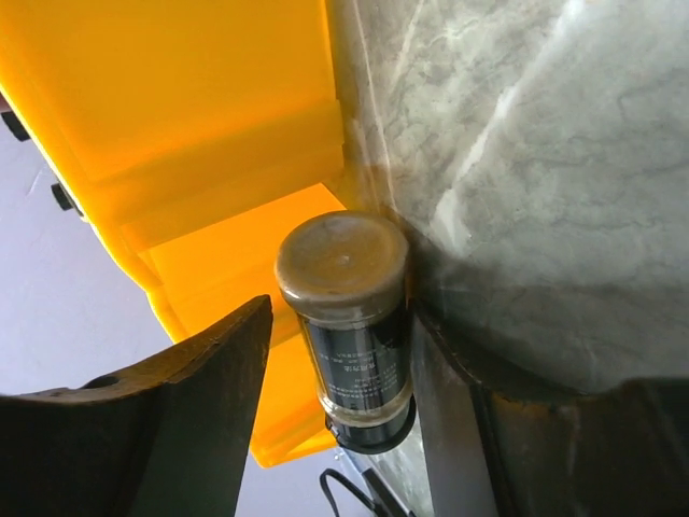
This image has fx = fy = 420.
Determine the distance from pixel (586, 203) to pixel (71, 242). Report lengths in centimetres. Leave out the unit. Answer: 51.7
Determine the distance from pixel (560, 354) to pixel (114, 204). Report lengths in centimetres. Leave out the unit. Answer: 11.2
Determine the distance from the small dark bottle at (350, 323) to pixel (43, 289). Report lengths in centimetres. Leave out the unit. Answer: 47.2
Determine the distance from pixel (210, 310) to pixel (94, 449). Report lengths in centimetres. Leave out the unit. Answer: 8.9
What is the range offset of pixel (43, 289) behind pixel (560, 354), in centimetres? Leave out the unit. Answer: 35.9
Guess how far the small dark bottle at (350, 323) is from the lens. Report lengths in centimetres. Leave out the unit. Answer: 11.8
